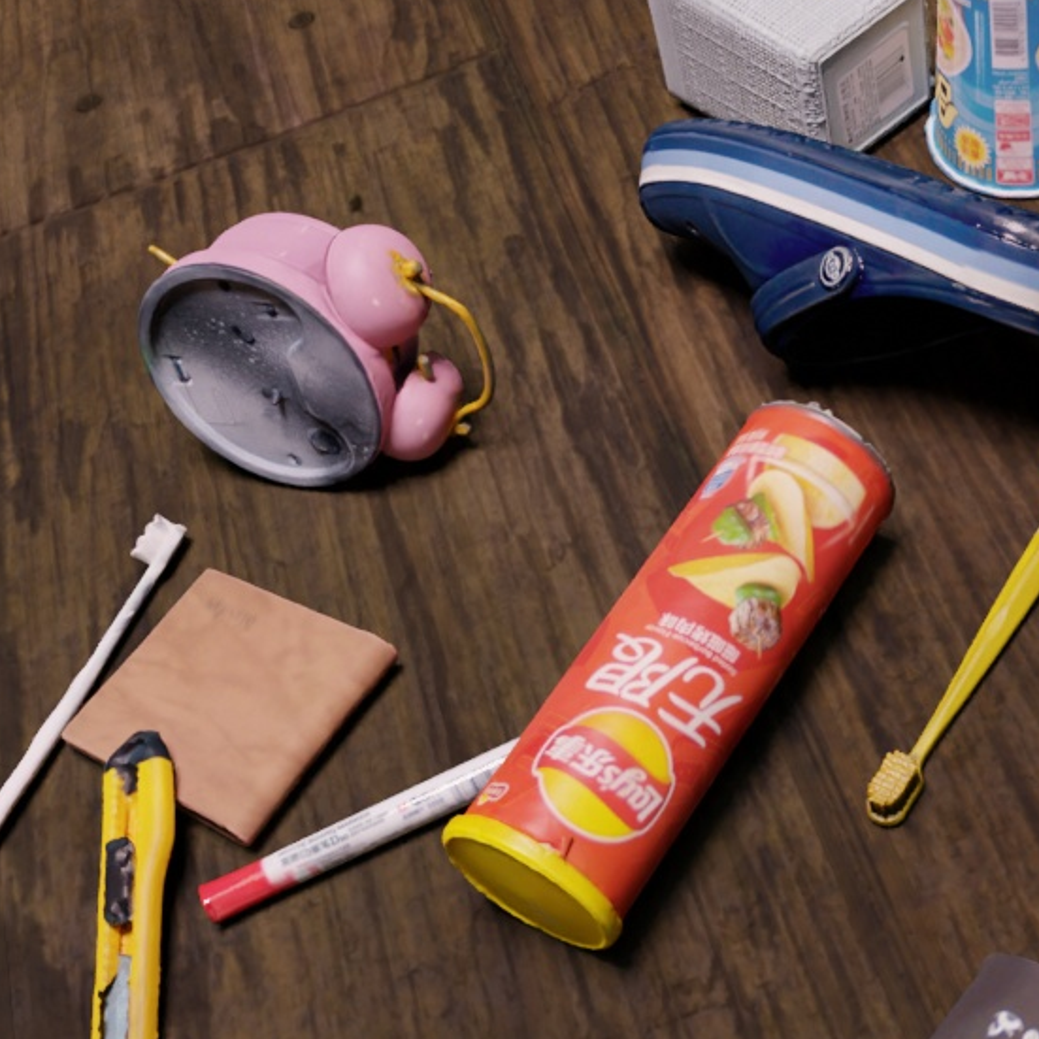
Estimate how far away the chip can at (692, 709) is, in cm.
64.8
